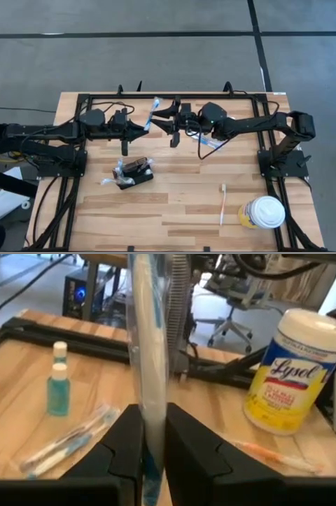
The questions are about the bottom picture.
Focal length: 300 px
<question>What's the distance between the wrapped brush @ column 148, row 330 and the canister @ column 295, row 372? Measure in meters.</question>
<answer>0.483 m</answer>
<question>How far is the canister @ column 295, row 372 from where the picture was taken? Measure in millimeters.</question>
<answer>490 mm</answer>
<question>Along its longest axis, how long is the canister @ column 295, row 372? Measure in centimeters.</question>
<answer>22.1 cm</answer>
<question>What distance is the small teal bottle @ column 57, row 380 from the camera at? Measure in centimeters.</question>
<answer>46.2 cm</answer>
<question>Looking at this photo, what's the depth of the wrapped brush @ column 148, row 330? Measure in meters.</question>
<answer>0.093 m</answer>
